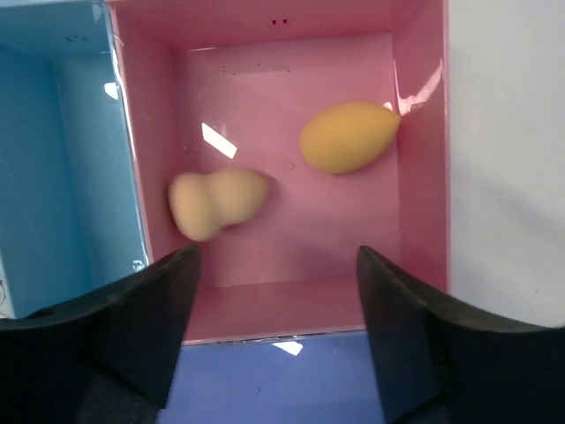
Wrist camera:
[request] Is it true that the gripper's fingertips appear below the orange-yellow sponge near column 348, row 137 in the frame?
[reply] yes
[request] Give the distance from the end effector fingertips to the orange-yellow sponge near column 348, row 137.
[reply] 78mm
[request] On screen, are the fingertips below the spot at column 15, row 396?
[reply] no
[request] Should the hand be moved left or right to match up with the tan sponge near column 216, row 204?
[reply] left
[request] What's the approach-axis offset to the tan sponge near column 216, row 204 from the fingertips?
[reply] 49mm
